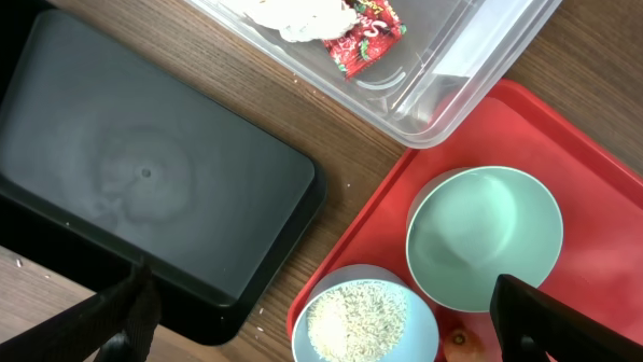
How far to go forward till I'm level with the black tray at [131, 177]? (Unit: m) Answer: 0.192 m.
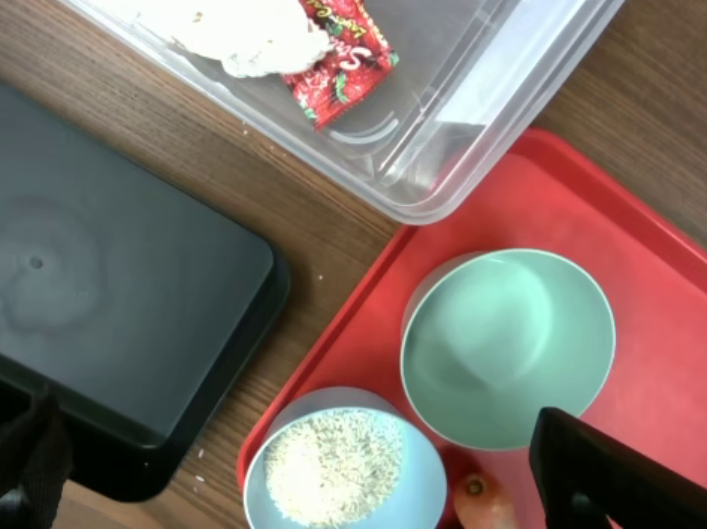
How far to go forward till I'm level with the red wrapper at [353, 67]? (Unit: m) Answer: 0.198 m.
